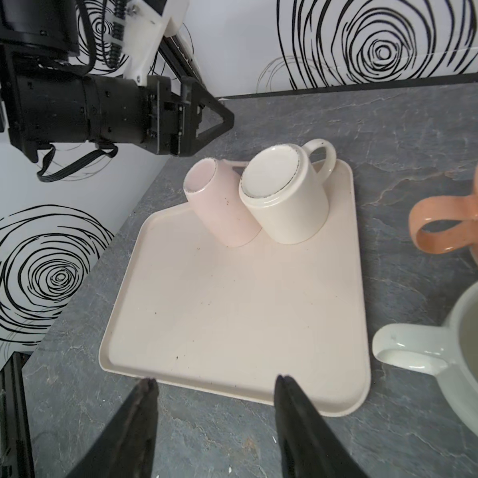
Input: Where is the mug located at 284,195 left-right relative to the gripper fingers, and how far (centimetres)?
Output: Close to 7.2 centimetres to the right.
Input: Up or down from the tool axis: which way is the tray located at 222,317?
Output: The gripper should go down.
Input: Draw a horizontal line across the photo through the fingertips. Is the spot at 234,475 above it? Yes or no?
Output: No.
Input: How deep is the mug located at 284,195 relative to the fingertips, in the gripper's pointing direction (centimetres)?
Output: Close to 19.5 centimetres.
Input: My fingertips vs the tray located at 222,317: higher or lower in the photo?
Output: The fingertips are lower in the photo.
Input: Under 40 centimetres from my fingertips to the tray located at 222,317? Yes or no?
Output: yes
